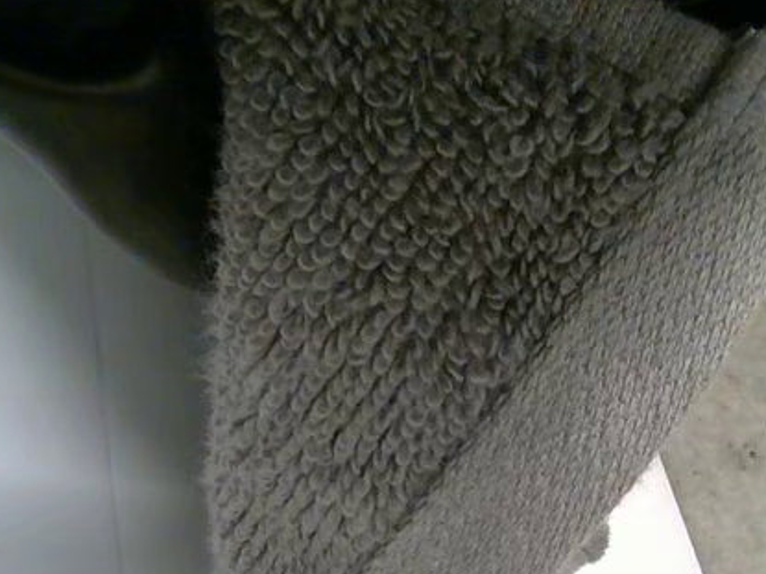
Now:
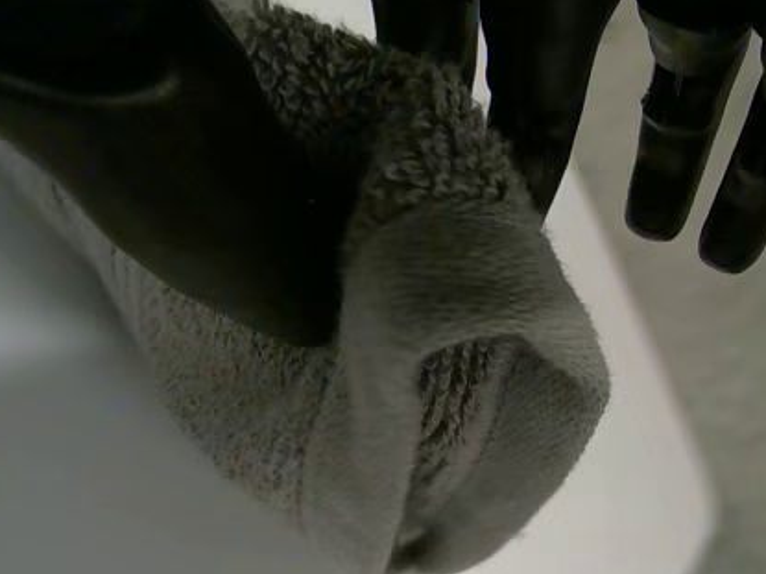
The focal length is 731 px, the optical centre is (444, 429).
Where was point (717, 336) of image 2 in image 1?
out of view
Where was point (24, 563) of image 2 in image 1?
out of view
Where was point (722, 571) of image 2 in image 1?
out of view
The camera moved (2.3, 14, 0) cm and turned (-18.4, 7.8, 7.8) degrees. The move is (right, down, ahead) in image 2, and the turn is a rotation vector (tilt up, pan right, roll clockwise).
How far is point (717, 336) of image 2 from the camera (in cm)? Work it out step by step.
Same point in image 1: out of view, so can't triangulate
Estimated depth ≈ 64.5 cm
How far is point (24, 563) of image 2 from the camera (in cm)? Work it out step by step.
Same point in image 1: out of view, so can't triangulate
Estimated depth ≈ 21.9 cm
